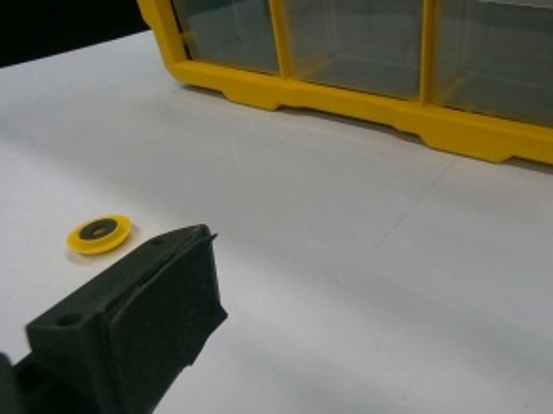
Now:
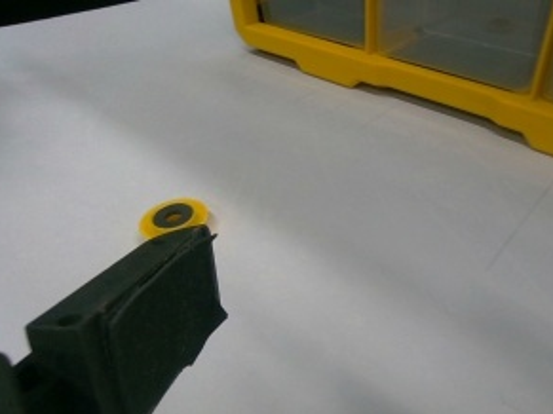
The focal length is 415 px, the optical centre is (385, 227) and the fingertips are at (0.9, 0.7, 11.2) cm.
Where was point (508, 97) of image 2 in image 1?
[402, 105]
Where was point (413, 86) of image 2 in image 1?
[324, 104]
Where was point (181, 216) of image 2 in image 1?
[106, 229]
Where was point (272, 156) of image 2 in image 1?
[196, 174]
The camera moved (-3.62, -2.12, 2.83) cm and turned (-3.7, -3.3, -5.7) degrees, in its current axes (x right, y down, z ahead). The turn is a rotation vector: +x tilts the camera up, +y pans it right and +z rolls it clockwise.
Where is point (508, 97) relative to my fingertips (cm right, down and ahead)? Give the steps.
Match in image 1: (402, 105)
Lens distortion: small
With the camera's turn undone = (402, 105) rotated by (3.7, 3.3, 5.7) degrees = (440, 78)
Shift in x = 440 − 508 = -68 px
Pixels from centre = 440 − 385 = 55 px
Depth = (focal length × move right − pixels from centre × move ahead) / shift = (415 × (-3.62) − 55 × 2.83) / (-68) = (-1502.3 − 155.65) / (-68) = -1657.95 / (-68) = 24.4 cm
Right of the camera = (x − centre x) × depth / focal length = (508 − 385) × 24.4 / 415 = 7.2 cm
Down from the camera = (y − centre y) × depth / focal length = (97 − 227) × 24.4 / 415 = -7.6 cm
From the fingertips = (right, down, depth) − fingertips = (7.2, -7.6, 24.4) − (0.9, 0.7, 11.2) = (6.3, -8.3, 13.2) cm
Would the fingertips close on that exact spot? no
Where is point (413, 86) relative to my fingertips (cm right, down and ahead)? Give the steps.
Match in image 1: (324, 104)
Lens distortion: small
With the camera's turn undone = (324, 104) rotated by (3.7, 3.3, 5.7) degrees = (361, 71)
Shift in x = 361 − 413 = -52 px
Pixels from centre = 361 − 385 = -24 px
Depth = (focal length × move right − pixels from centre × move ahead) / shift = (415 × (-3.62) − (-24) × 2.83) / (-52) = (-1502.3 − (-67.92)) / (-52) = -1434.38 / (-52) = 27.6 cm
Right of the camera = (x − centre x) × depth / focal length = (413 − 385) × 27.6 / 415 = 1.9 cm
Down from the camera = (y − centre y) × depth / focal length = (86 − 227) × 27.6 / 415 = -9.4 cm
From the fingertips = (right, down, depth) − fingertips = (1.9, -9.4, 27.6) − (0.9, 0.7, 11.2) = (1.0, -10.1, 16.4) cm
Would the fingertips close on that exact spot? no
